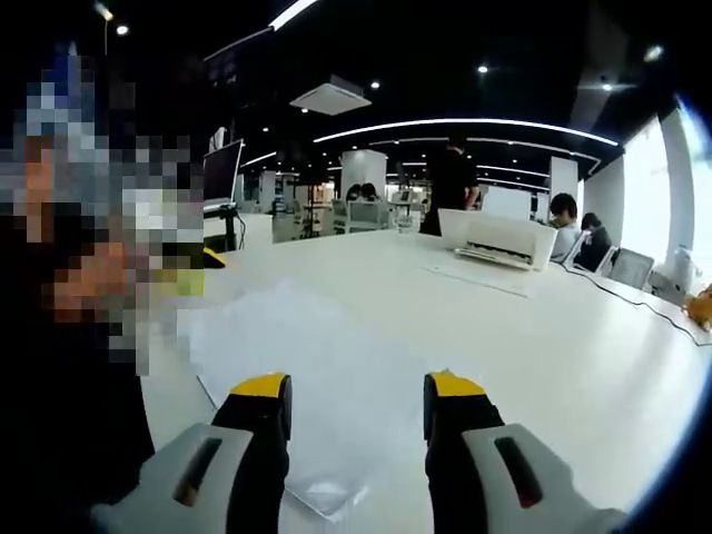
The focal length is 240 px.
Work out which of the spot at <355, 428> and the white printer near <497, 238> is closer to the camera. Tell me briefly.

That would be the spot at <355, 428>.

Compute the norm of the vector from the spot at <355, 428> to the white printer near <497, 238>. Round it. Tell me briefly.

Around 0.8 m.

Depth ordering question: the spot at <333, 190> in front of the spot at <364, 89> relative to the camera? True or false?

False.

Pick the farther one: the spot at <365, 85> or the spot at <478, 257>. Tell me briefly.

The spot at <365, 85> is the more distant one.

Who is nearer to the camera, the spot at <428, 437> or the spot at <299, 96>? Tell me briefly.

The spot at <428, 437> is closer to the camera.

